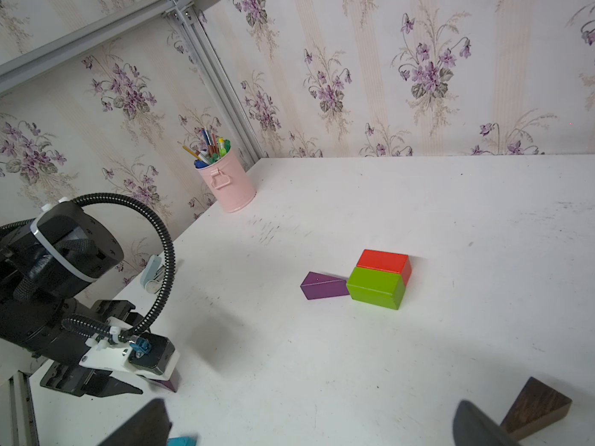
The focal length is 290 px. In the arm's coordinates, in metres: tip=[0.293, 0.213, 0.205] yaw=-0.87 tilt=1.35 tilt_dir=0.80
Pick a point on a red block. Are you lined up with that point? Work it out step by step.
Red block: pixel (390, 262)
Spot straight below the gripper: below the image
Gap right in the image ≈ 0.044 m
Gap up in the image ≈ 0.222 m
Image right, in the arm's axes = (cos(yaw), sin(yaw)) = (cos(-0.87), sin(-0.87)) = (0.645, -0.764)
Image up, in the arm's axes = (-sin(yaw), cos(yaw)) = (0.764, 0.645)
Move = gap right * image right + gap up * image up = 0.044 * (0.645, -0.764) + 0.222 * (0.764, 0.645) = (0.198, 0.110) m
New position = tip + move = (0.293, 0.213) + (0.198, 0.110) = (0.491, 0.323) m
Distance to move = sqrt(0.198^2 + 0.110^2) = 0.227 m
Lined up (within 0.02 m)? 0.227 >= 0.02, so no
